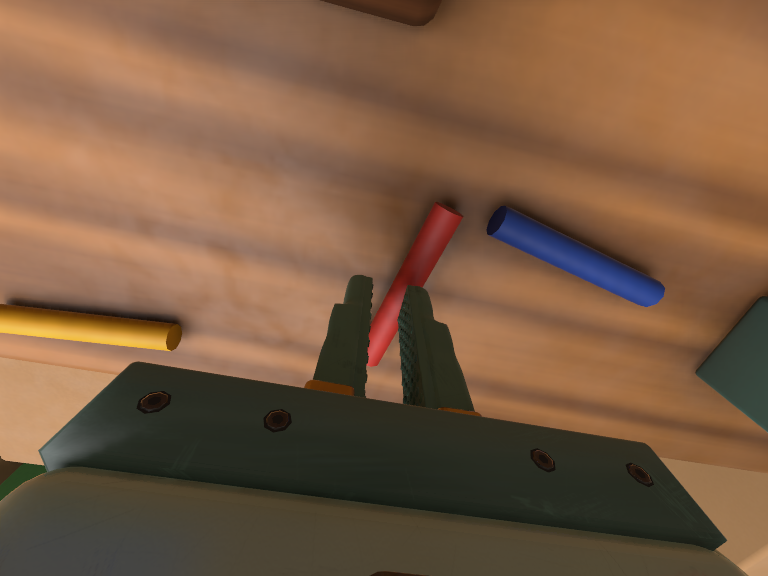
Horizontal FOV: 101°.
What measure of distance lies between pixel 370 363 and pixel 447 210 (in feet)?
0.321

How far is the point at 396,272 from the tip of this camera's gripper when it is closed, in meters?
0.029

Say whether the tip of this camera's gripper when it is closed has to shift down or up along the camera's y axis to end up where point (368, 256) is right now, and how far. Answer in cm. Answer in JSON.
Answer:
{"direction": "up", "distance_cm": 2.2}

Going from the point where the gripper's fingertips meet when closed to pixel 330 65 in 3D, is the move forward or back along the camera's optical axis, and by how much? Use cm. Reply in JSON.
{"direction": "back", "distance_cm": 1.9}

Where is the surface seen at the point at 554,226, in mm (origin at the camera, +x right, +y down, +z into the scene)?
(89, -32, 166)

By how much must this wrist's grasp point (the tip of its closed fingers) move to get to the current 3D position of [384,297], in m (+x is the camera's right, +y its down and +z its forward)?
(-0.001, 0.000, 0.032)

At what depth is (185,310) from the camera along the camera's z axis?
0.189 metres

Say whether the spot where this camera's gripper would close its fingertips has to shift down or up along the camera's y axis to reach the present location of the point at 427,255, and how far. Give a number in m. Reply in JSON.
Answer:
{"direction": "up", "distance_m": 0.021}

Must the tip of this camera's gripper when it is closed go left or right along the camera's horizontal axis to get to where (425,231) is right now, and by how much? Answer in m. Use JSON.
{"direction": "right", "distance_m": 0.019}

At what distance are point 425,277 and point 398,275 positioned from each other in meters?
0.014

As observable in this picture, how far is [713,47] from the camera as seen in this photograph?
13.1 centimetres

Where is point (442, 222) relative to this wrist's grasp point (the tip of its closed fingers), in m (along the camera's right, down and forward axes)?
(0.027, -0.036, -0.004)

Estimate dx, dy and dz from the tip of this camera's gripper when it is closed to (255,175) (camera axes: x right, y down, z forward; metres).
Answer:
(-0.063, -0.060, 0.001)

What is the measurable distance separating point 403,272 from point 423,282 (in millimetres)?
12

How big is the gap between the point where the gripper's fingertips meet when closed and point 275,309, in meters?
0.075

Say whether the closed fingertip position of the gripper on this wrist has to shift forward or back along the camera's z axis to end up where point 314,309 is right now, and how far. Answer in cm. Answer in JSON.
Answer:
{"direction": "forward", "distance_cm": 3.6}

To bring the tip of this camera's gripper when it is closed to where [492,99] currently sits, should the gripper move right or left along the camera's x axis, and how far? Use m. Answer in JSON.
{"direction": "right", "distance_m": 0.047}

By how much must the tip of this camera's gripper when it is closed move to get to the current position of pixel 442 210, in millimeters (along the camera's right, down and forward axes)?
(26, -41, -5)

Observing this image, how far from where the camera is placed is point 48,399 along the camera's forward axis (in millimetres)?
592

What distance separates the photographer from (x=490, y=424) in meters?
0.066
